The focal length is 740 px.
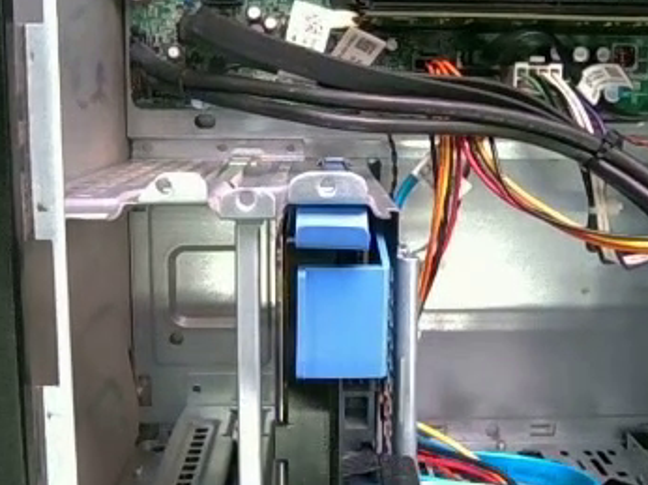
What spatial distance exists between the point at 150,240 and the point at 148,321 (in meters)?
0.036

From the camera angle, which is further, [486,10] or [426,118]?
[486,10]

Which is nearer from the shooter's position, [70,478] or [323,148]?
[70,478]

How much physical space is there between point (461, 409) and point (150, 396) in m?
0.140

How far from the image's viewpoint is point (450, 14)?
0.274 metres

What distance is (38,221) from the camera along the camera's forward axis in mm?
155

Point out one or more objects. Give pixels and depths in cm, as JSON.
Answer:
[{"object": "drive cage", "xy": [205, 186], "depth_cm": 16.4}, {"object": "disk", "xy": [339, 293], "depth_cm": 16.9}]

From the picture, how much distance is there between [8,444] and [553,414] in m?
0.256

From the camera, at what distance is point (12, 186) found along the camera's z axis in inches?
5.82

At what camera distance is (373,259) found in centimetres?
17.4

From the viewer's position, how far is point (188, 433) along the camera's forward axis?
1.031 feet

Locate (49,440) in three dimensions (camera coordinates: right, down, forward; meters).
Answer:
(-0.060, 0.043, 0.164)

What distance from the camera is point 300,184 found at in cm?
16.5

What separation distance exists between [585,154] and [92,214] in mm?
161

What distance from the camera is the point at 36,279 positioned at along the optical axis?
6.16 inches

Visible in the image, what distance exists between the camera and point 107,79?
276 mm

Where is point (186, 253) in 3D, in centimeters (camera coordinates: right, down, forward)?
(-6.0, 0.5, 32.5)

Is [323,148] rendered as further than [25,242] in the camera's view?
Yes
